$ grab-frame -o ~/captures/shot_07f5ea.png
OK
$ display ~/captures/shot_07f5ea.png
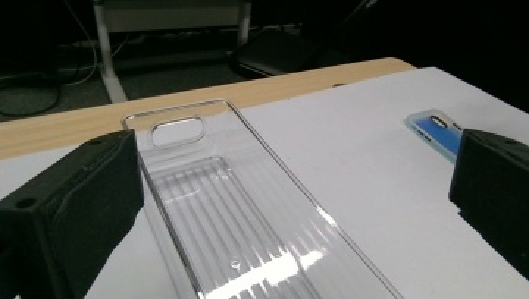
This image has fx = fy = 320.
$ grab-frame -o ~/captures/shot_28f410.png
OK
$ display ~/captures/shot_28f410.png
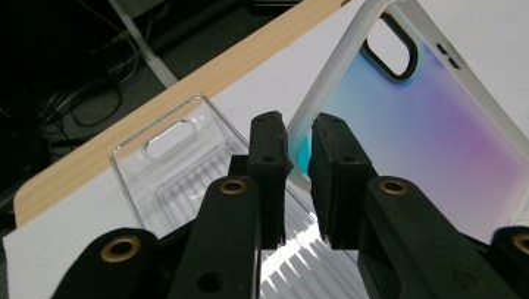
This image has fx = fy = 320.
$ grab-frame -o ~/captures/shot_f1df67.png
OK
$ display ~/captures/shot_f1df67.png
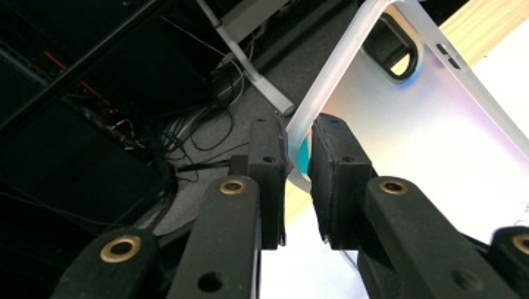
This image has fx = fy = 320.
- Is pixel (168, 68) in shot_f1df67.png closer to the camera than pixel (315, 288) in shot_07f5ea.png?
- no
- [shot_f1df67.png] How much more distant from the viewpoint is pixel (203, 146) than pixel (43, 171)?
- around 513 millimetres
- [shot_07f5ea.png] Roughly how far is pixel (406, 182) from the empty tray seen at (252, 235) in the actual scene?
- around 198 millimetres
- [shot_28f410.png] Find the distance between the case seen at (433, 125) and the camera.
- around 118 millimetres
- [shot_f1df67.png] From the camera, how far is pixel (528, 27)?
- around 318 millimetres
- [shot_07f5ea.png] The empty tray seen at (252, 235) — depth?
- around 282 millimetres
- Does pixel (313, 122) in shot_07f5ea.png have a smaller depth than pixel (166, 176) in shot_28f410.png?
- no
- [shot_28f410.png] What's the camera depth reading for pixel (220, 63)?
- around 472 millimetres
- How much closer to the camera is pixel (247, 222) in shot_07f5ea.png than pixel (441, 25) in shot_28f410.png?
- 79 millimetres
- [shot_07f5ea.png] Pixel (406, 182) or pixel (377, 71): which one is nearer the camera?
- pixel (406, 182)
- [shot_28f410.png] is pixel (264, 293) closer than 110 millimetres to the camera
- no
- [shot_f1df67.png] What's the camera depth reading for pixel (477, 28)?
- around 374 millimetres
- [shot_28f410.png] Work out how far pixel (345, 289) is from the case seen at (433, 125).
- around 162 millimetres
